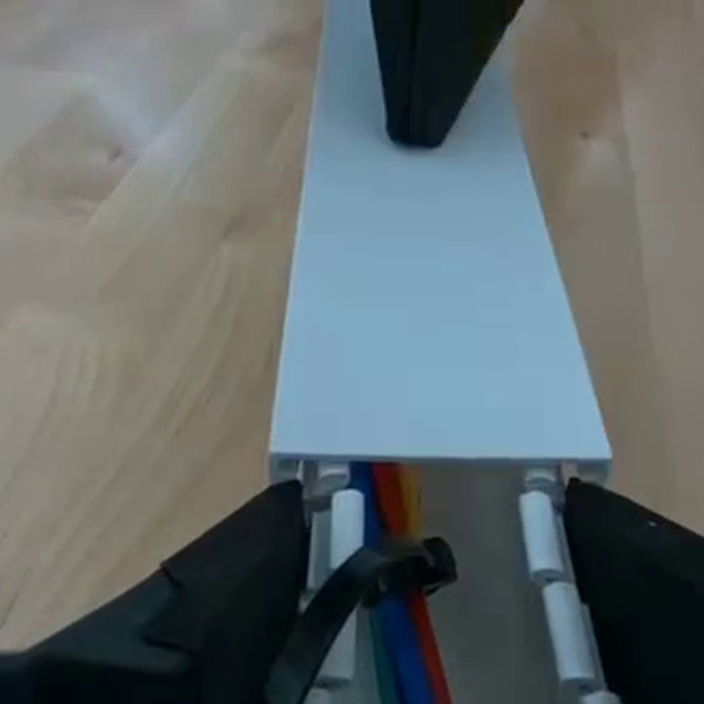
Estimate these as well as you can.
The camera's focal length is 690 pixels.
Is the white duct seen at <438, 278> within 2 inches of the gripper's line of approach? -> yes
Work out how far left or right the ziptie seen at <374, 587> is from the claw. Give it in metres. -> left by 0.011 metres
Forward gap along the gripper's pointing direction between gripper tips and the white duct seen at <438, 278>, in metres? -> 0.031 metres
